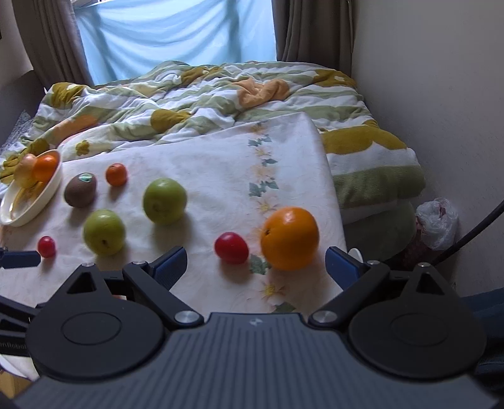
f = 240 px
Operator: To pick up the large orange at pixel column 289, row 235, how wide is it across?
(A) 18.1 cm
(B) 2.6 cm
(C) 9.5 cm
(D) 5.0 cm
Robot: D
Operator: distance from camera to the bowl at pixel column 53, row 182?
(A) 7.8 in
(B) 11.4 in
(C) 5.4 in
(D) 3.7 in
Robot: B
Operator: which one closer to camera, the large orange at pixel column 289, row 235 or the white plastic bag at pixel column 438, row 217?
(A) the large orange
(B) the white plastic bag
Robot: A
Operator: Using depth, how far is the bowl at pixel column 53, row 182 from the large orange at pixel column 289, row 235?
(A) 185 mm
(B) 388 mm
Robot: B
